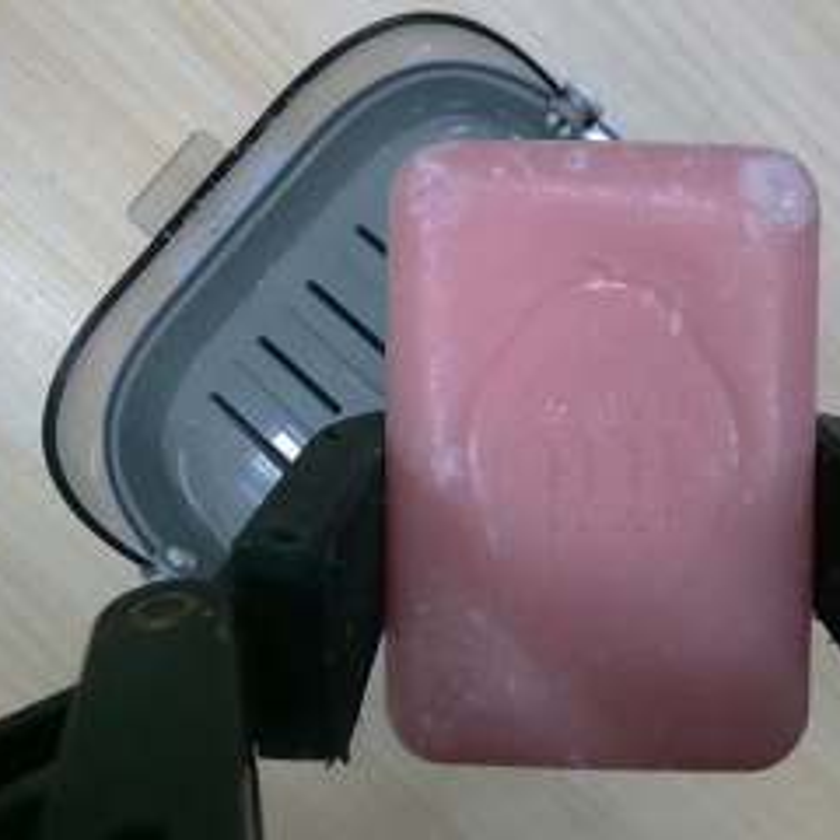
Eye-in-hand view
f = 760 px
Check the length of the pink soap bar.
7.3 cm or so.

Which is the more faraway one, the pink soap bar or the soap dish?
Farther: the soap dish

Planning a pinch grasp on the pink soap bar: how wide is it?
I'd estimate 5.0 cm.

